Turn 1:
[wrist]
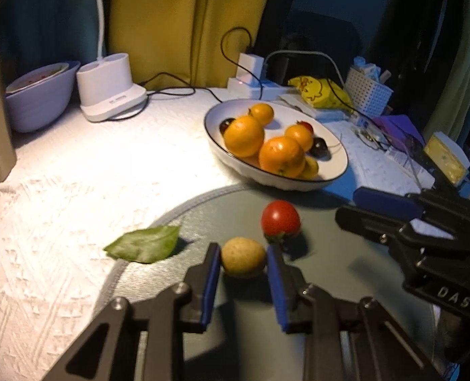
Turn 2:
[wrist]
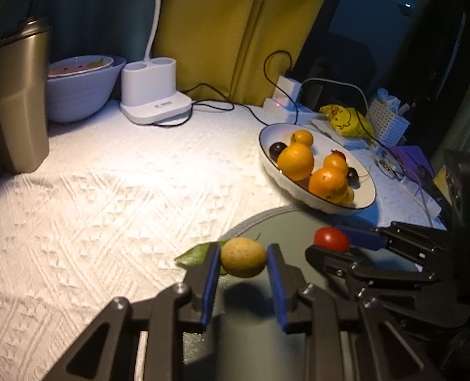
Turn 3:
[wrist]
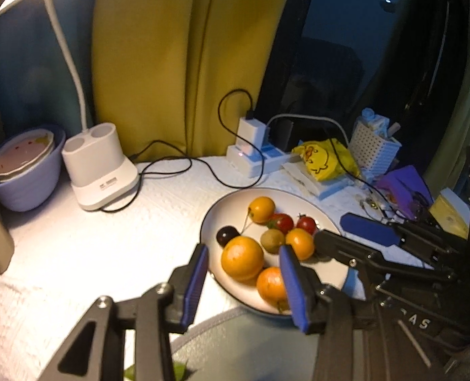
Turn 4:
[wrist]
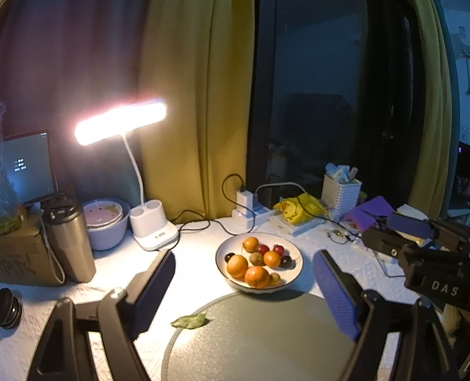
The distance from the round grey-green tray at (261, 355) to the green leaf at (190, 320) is 12.2 cm.
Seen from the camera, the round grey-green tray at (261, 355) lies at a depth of 22.0 cm.
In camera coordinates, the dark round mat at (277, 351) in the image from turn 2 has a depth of 10.4 cm.
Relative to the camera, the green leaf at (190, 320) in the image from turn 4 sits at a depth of 27.2 cm.
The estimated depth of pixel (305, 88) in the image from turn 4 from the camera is 62.1 cm.
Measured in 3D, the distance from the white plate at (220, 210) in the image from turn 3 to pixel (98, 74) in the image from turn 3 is 25.7 cm.
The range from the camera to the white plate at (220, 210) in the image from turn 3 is 24.5 cm.
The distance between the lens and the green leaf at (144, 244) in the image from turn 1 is 13.1 cm.
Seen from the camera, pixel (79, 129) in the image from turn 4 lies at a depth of 22.7 cm.
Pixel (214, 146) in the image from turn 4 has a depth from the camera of 48.9 cm.
